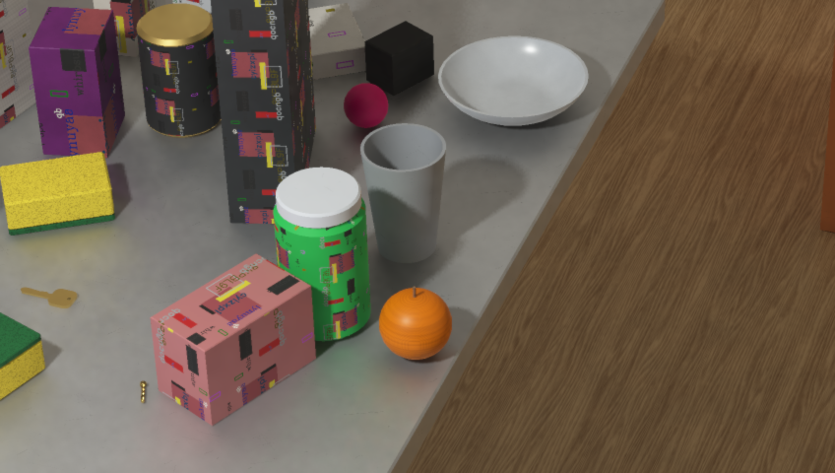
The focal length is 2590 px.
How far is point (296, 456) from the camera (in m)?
2.10
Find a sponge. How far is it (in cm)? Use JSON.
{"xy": [57, 193], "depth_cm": 234.3}
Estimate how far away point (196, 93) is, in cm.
244.5
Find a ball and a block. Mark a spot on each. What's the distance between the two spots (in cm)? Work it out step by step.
Ball: at (365, 105), depth ≈ 245.1 cm
Block: at (399, 57), depth ≈ 250.2 cm
Offset across the image ≈ 5.8 cm
Depth offset = 250.2 − 245.1 = 5.1 cm
Distance = √(offset across the image² + depth offset²) = √(5.8² + 5.1²) = 7.7 cm
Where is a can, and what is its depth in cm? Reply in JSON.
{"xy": [178, 70], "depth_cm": 242.5}
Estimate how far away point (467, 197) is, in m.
2.38
